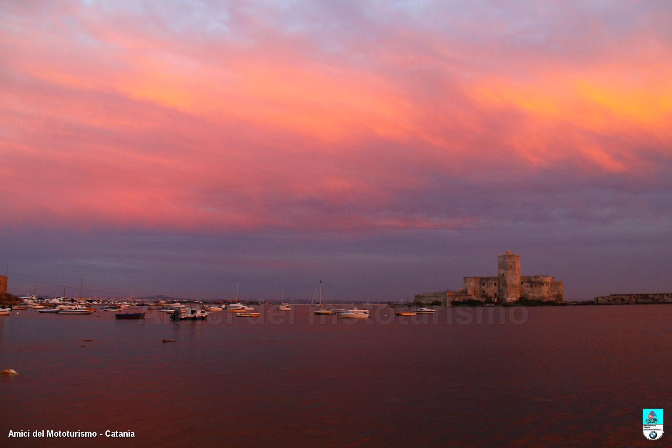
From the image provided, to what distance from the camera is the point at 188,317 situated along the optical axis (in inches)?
2002

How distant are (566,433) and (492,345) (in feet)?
53.5

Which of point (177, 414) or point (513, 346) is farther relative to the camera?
point (513, 346)

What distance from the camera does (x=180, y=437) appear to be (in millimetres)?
9445

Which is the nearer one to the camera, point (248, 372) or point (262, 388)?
point (262, 388)

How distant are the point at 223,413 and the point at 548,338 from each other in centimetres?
2434

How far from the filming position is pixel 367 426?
10.3m

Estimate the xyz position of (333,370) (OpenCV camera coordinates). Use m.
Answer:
(-0.10, 5.33, 17.14)

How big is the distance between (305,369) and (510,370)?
7470 millimetres

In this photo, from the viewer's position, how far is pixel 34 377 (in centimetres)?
1504

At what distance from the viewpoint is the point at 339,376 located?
1600cm

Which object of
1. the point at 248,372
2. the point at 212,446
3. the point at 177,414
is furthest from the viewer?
the point at 248,372

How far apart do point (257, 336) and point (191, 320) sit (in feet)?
72.7

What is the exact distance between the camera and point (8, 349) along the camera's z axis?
22.4 meters

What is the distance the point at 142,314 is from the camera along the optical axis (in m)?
54.8

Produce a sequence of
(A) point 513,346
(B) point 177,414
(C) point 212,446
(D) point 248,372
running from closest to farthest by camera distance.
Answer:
(C) point 212,446 < (B) point 177,414 < (D) point 248,372 < (A) point 513,346

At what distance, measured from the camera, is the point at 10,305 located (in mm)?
76312

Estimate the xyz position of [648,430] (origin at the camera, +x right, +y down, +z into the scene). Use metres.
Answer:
(6.76, 4.48, 10.22)

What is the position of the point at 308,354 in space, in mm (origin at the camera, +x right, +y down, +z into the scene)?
(-1256, 5983, 21578)

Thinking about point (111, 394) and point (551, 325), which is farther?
point (551, 325)

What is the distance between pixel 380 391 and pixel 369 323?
117 ft

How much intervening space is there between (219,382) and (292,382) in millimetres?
2327

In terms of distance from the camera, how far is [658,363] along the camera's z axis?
18.9 meters
